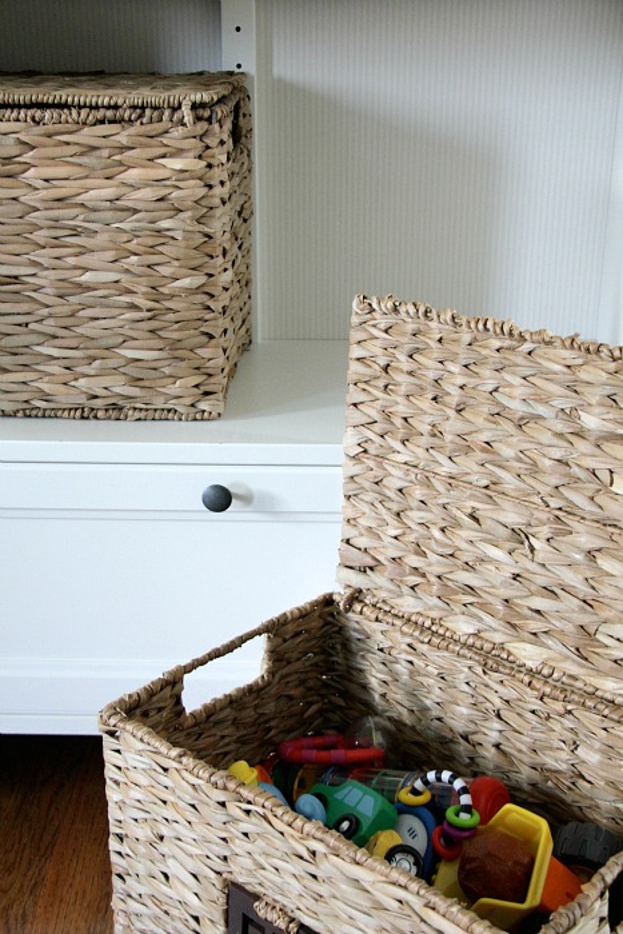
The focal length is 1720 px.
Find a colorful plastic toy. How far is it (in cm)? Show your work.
Pixel: (538, 874)
Edge pixels: (475, 911), (540, 817)
Apparent size = sqrt((540 - 475)**2 + (911 - 817)**2) = 114 px
Actual size ~ 10.5 cm
Distance = focal length * actual size / apparent size = 1720 * 10.5 / 114 = 158.4 cm
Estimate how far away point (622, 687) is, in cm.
157.1
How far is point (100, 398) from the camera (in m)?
1.93
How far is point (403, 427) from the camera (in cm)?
165.0
